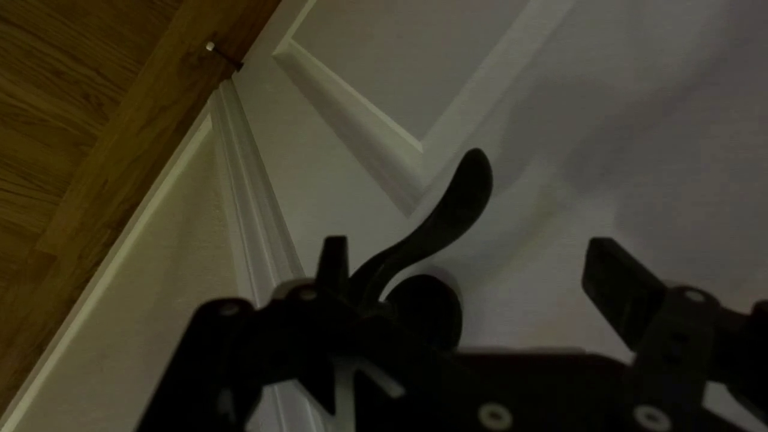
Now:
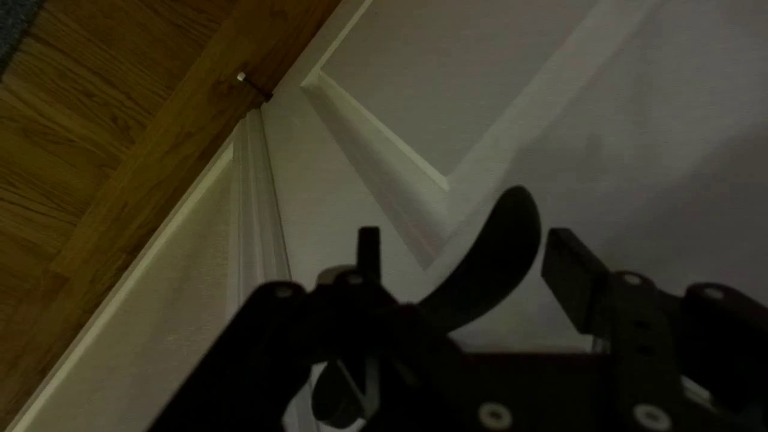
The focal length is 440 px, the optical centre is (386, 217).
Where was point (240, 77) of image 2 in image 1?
[209, 47]
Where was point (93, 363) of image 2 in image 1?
[96, 332]
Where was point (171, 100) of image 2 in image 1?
[142, 74]
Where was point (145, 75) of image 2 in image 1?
[113, 50]
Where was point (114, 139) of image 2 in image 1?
[88, 116]
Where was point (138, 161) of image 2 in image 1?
[114, 137]
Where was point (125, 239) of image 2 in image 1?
[108, 214]
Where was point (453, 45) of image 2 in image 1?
[418, 18]
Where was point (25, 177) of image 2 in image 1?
[1, 160]
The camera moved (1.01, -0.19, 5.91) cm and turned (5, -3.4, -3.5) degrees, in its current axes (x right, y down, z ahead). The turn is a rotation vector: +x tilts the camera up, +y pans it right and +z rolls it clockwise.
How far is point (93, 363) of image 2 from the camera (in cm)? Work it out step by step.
Same point in image 1: (96, 332)
Lens distortion: small
With the camera's turn undone = (96, 332) rotated by (-5, 3.4, 3.5) degrees = (118, 352)
Shift in x = 118 - 93 = 25 px
Pixels from centre = 118 - 386 = -268 px
Depth = (focal length × move right - pixels from centre × move ahead) / shift = (440 × 1.01 - (-268) × 5.91) / 25 = (444.4 - (-1583.88)) / 25 = 2028.28 / 25 = 81.1 cm
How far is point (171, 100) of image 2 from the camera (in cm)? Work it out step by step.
Same point in image 1: (142, 74)
Lens distortion: small
With the camera's turn undone = (142, 74) rotated by (-5, 3.4, 3.5) degrees = (188, 106)
Shift in x = 188 - 171 = 17 px
Pixels from centre = 188 - 386 = -198 px
Depth = (focal length × move right - pixels from centre × move ahead) / shift = (440 × 1.01 - (-198) × 5.91) / 17 = (444.4 - (-1170.18)) / 17 = 1614.58 / 17 = 95.0 cm
